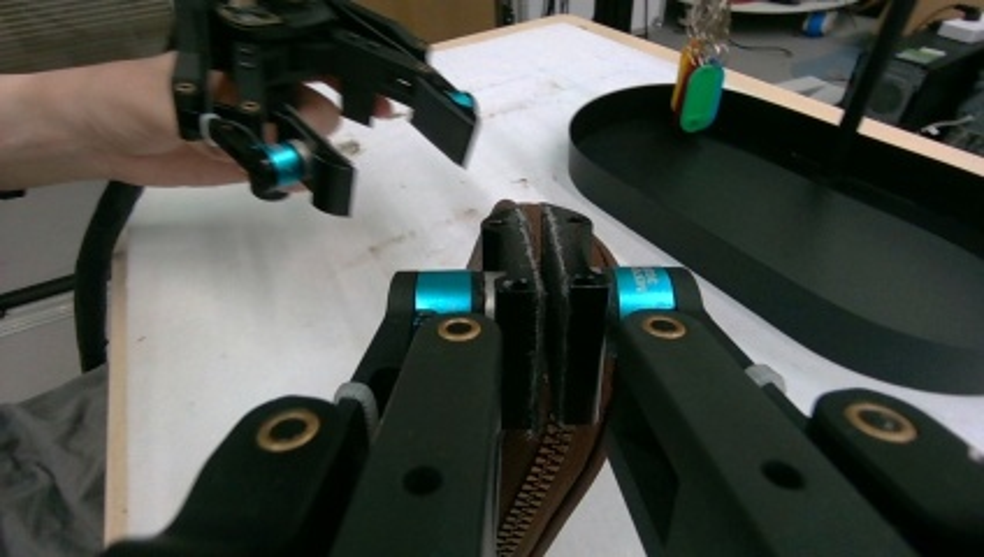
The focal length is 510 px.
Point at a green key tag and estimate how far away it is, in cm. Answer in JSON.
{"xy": [706, 84], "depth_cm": 34.8}
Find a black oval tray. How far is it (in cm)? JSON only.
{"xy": [845, 251], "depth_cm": 27.7}
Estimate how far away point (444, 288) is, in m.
0.092
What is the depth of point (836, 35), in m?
2.463
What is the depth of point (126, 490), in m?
0.204
